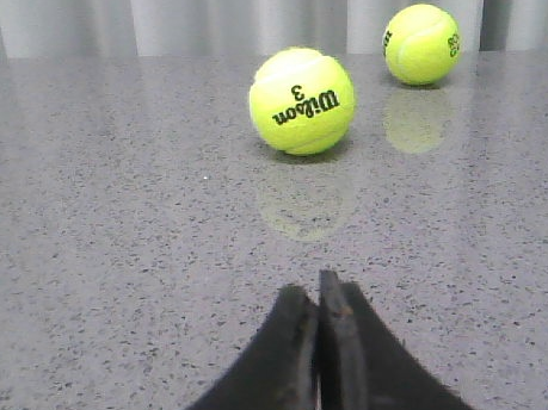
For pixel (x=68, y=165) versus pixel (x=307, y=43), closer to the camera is pixel (x=68, y=165).
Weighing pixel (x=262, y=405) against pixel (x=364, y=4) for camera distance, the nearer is pixel (x=262, y=405).
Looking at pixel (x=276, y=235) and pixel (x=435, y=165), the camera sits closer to pixel (x=276, y=235).
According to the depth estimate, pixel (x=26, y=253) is 12 inches from the camera.
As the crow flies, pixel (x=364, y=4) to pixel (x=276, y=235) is 16 inches.
